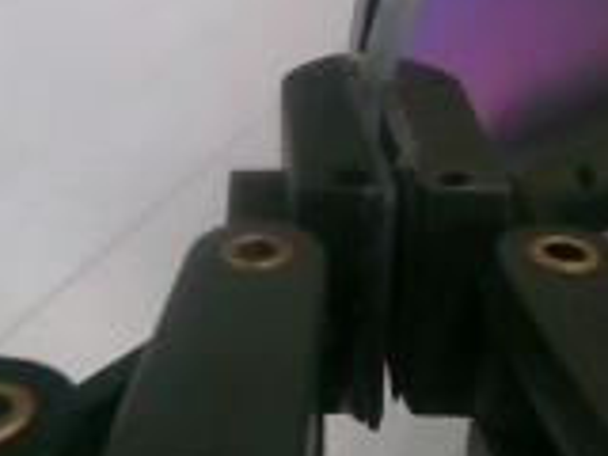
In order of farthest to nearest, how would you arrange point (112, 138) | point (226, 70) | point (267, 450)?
point (226, 70) > point (112, 138) > point (267, 450)

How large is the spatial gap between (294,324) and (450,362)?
2.7 centimetres

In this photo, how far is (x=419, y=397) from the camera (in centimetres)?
9.1

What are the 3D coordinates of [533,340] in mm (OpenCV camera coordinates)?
(19, 9, 69)

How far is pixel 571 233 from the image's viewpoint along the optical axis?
8.1 centimetres

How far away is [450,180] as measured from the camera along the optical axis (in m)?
0.087

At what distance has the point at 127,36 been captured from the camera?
305 millimetres

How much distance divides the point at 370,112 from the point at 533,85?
0.040 metres

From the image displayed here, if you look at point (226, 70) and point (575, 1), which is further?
point (226, 70)

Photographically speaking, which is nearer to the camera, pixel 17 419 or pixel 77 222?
pixel 17 419

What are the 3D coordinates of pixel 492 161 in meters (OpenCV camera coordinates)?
(0.021, -0.007, 0.090)

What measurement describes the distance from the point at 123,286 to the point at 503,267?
0.630ft

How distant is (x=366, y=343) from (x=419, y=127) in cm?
2.6

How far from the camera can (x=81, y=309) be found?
0.244 m

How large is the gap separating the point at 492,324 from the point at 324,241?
2.0 cm

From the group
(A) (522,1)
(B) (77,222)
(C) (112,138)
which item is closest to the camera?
(A) (522,1)

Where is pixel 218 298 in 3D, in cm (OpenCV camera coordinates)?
(-0.7, 0.6, 7.2)

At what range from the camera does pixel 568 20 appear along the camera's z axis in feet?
0.401

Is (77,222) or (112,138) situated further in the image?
(112,138)

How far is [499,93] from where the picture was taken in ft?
0.432

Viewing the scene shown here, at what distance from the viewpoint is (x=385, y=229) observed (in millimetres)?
88

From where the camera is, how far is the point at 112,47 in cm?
29.9
